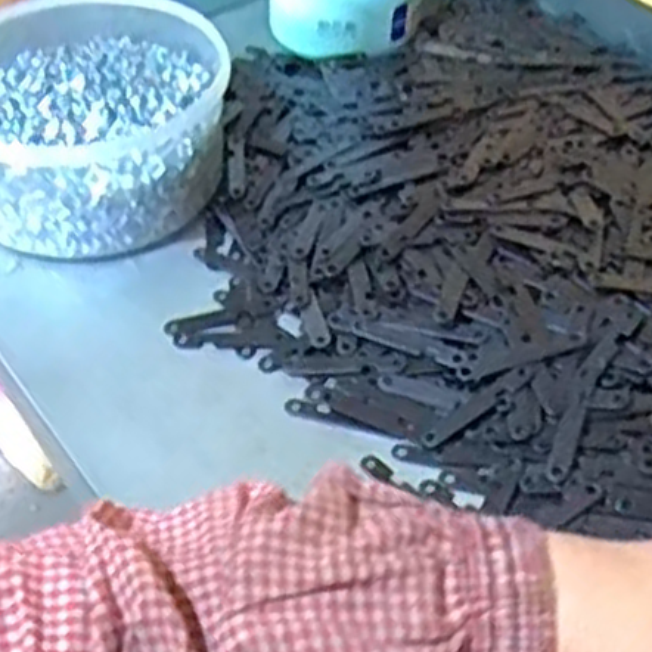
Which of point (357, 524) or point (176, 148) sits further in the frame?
point (176, 148)

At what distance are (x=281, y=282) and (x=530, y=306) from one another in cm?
11.3

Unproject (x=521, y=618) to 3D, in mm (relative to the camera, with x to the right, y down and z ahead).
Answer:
(54, 82, 306)

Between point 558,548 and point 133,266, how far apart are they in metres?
0.273

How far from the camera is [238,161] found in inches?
22.72

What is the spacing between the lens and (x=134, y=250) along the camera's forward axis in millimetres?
529

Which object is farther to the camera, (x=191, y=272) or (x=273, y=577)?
(x=191, y=272)

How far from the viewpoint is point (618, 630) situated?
30.7 cm

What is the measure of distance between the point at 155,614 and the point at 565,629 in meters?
0.114

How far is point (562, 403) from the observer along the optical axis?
439mm

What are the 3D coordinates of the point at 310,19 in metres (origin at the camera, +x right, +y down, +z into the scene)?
(-0.010, -0.177, 0.641)

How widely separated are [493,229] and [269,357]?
0.120 meters

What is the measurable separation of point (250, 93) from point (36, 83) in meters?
0.128

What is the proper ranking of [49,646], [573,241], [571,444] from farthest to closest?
[573,241]
[571,444]
[49,646]

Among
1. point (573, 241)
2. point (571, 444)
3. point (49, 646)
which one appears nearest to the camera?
point (49, 646)

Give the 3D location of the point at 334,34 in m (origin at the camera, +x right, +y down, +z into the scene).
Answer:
(0.003, -0.168, 0.642)

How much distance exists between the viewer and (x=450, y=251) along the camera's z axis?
501mm

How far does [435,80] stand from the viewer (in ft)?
1.999

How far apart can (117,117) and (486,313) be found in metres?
0.206

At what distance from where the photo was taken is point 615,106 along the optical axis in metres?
0.586

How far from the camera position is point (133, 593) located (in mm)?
303

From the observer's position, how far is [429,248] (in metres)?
0.505

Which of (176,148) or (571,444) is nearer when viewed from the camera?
(571,444)
